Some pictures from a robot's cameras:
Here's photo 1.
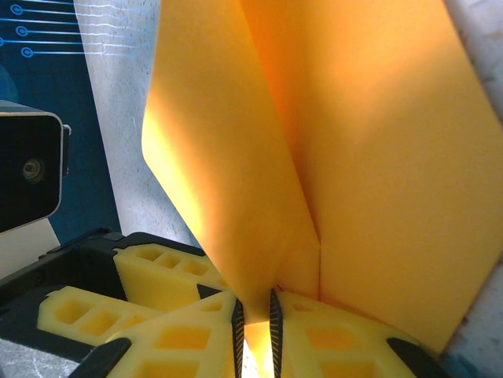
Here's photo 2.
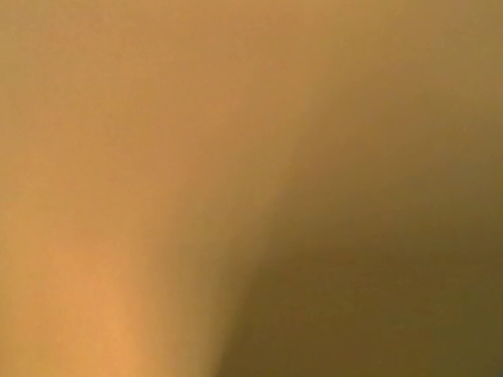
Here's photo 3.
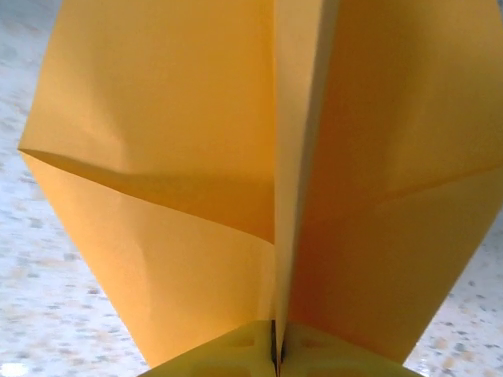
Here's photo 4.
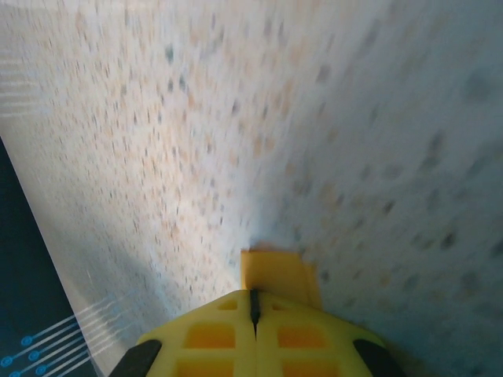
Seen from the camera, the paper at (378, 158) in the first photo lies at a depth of 63 mm.
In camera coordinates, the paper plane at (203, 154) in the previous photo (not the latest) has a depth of 87 mm.
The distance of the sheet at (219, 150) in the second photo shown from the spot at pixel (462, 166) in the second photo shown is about 30 mm.
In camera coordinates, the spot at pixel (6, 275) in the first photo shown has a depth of 123 mm.
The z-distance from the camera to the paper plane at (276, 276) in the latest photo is 84 mm.
